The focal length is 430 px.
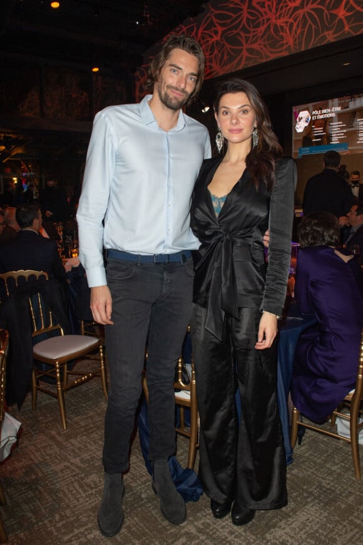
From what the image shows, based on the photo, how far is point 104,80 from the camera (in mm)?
7609

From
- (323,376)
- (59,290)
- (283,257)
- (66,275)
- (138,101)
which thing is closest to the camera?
(283,257)

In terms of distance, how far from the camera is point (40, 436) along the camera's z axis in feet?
8.25

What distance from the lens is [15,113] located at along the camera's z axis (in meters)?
7.24

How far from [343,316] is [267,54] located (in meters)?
4.23

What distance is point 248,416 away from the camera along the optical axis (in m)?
1.66

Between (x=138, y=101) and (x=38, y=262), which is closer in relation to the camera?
(x=38, y=262)

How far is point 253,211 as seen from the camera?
1551mm

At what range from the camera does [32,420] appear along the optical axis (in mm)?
2734

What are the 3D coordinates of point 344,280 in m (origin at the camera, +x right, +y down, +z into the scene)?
(0.81, 0.04, 2.13)

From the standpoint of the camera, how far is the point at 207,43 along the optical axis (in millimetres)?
5871

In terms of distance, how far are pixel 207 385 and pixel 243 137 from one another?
0.96m

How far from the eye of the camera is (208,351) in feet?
5.40

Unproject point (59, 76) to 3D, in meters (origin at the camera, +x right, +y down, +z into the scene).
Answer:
(-2.09, -3.37, 7.40)

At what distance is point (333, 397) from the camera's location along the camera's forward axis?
2078 millimetres

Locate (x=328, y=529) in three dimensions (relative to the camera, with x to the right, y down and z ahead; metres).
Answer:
(0.58, 1.02, 1.70)

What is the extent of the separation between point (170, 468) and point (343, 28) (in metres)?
4.59

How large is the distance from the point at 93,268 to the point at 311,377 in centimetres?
126

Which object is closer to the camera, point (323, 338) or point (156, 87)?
point (156, 87)

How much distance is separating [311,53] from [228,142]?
3.72 m

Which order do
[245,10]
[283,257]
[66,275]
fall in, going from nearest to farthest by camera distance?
[283,257], [66,275], [245,10]

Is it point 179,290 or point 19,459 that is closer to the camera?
point 179,290

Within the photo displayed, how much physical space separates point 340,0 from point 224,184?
4.03 m
